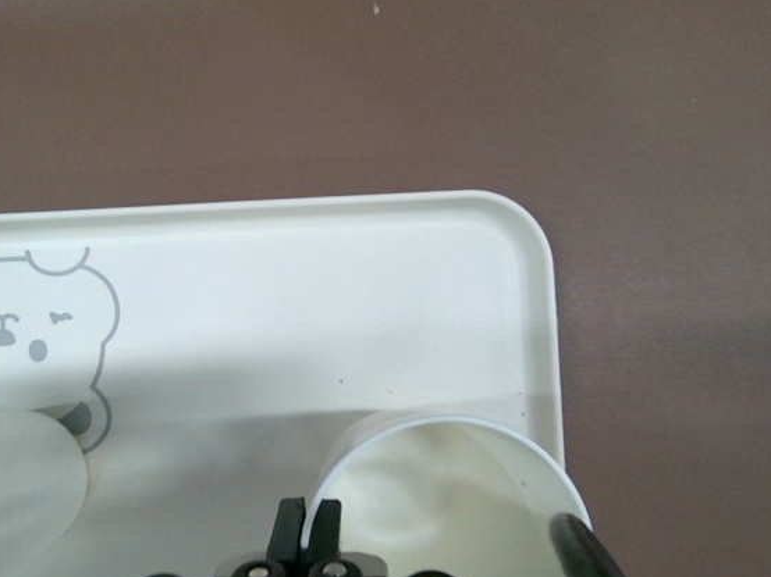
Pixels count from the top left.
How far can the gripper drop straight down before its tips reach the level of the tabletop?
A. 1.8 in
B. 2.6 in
B.
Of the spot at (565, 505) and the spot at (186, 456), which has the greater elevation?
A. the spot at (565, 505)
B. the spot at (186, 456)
A.
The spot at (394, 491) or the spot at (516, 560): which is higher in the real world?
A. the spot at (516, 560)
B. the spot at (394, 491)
A.
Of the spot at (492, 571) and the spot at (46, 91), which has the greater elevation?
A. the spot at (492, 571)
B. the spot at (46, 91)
A.
